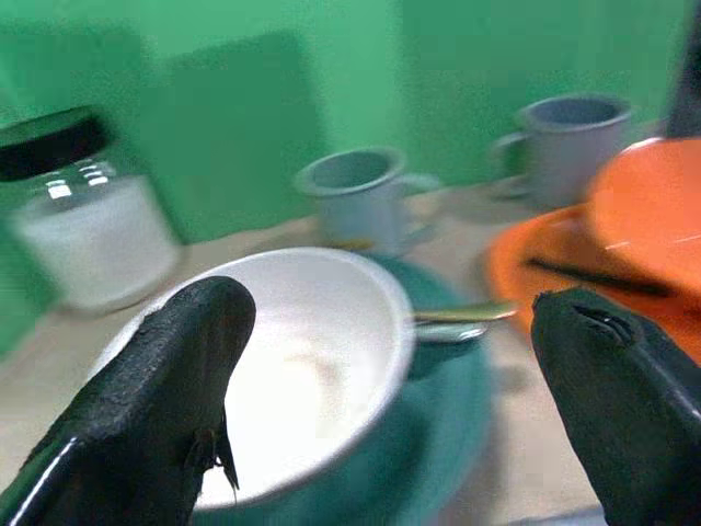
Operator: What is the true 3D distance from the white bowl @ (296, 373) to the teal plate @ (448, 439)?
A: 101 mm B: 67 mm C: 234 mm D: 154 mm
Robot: A
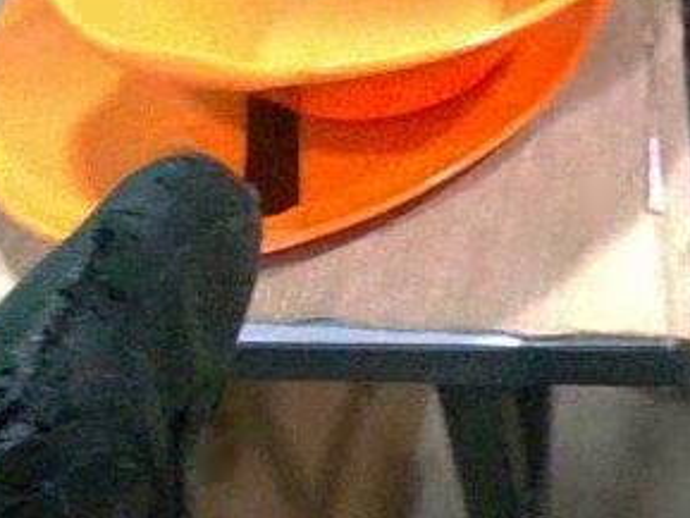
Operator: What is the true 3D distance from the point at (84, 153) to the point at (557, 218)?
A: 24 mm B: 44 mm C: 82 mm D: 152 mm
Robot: D
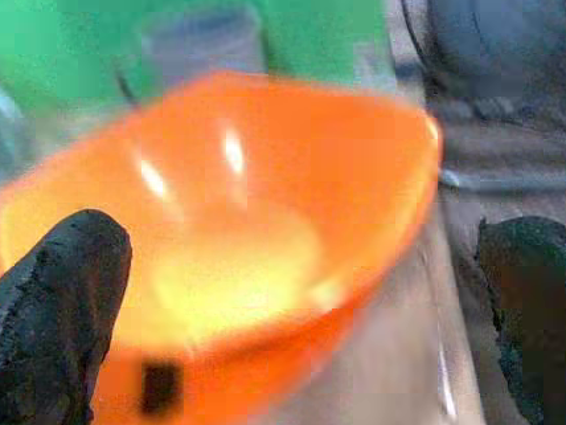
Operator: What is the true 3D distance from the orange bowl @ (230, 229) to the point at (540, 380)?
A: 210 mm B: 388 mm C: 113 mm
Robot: A
